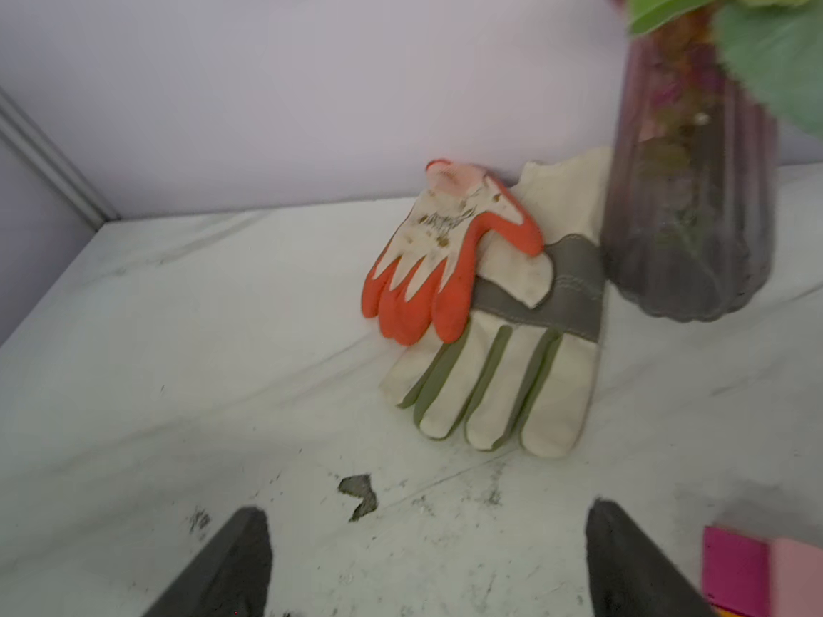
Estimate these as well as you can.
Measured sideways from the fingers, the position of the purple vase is 0.159 m to the right.
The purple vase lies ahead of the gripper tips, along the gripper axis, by 0.190 m.
